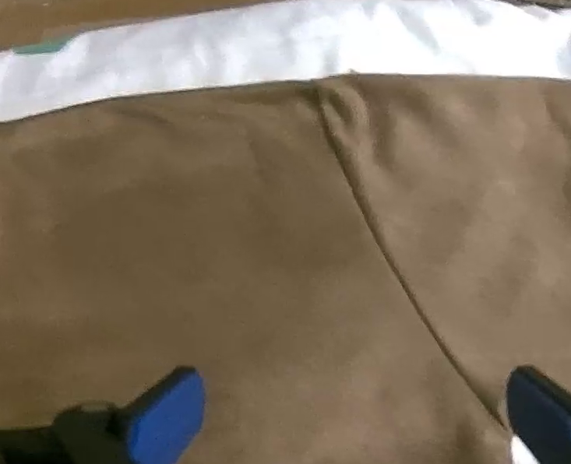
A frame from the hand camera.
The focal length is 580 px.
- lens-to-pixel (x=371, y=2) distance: 13 inches
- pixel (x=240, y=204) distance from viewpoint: 11 inches
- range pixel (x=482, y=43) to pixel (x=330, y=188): 5 inches
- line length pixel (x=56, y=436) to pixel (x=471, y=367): 9 inches
